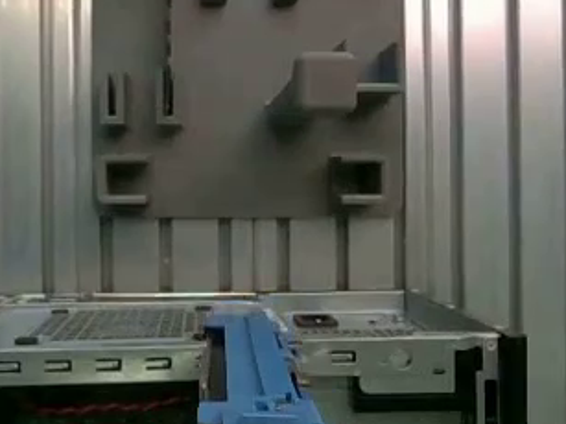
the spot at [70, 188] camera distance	48 cm.
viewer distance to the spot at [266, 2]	48 cm.
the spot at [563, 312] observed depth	52 cm.
